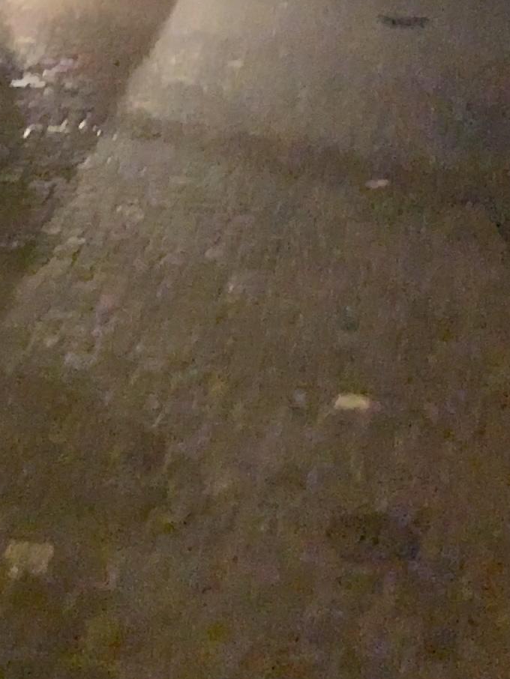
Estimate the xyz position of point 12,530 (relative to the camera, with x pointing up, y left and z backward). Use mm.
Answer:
(-384, 489, -2418)

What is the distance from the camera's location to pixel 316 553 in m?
2.42

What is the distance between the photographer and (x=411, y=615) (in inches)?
88.6

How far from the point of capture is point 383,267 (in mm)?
3947

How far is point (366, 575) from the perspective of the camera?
2355 mm

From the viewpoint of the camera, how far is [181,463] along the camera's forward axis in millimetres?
2707

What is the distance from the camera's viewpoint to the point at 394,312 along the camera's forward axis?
3.60 meters

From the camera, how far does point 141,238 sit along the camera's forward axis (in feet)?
13.3

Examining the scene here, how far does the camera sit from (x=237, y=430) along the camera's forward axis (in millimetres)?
2866

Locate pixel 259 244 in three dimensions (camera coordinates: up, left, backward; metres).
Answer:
(0.33, -0.02, -4.07)

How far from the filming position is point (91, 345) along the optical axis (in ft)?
10.7

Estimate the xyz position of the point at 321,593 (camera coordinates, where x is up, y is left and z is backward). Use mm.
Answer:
(-471, -123, -2298)
